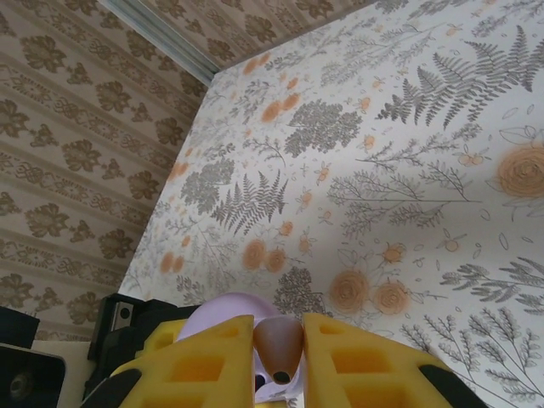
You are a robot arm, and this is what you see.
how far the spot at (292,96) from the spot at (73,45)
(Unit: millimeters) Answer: 468 millimeters
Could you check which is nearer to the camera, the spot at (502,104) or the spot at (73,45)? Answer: the spot at (502,104)
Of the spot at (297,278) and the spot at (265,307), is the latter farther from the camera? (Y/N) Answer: N
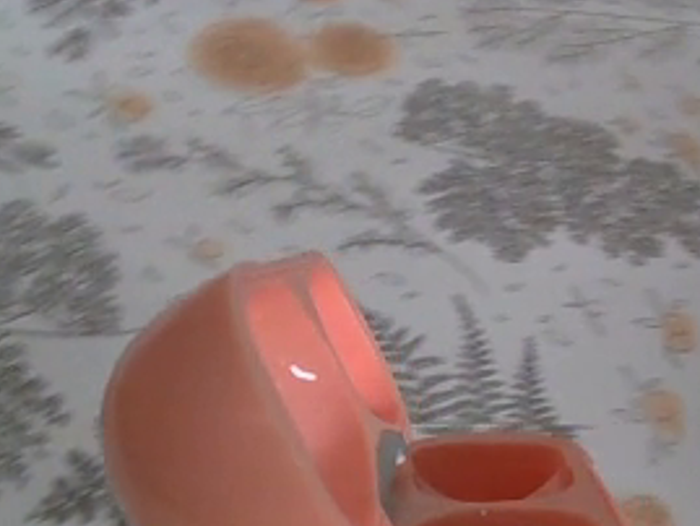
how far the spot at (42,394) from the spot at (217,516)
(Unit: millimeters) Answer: 243 millimeters
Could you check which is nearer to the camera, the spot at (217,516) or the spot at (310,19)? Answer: the spot at (217,516)
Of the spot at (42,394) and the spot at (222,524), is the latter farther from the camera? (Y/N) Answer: N
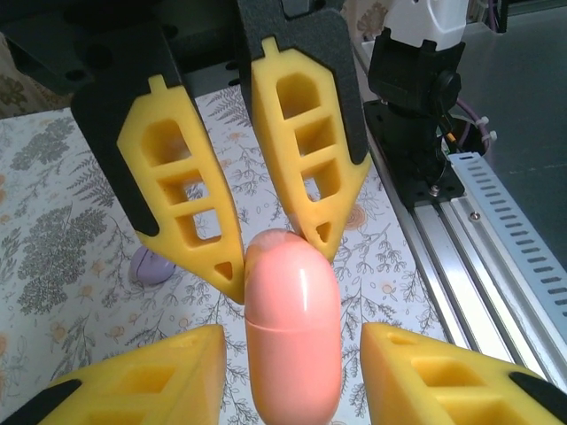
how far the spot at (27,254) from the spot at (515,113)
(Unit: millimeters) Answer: 666 millimeters
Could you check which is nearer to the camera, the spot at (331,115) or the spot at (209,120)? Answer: the spot at (331,115)
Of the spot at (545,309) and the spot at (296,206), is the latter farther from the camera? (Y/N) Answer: N
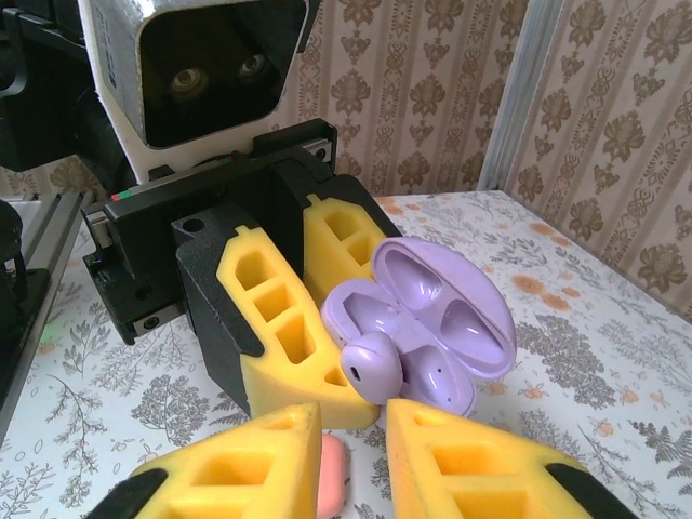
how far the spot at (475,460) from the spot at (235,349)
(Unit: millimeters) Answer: 64 millimeters
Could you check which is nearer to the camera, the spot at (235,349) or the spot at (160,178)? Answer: the spot at (235,349)
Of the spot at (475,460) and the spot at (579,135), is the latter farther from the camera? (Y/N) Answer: Y
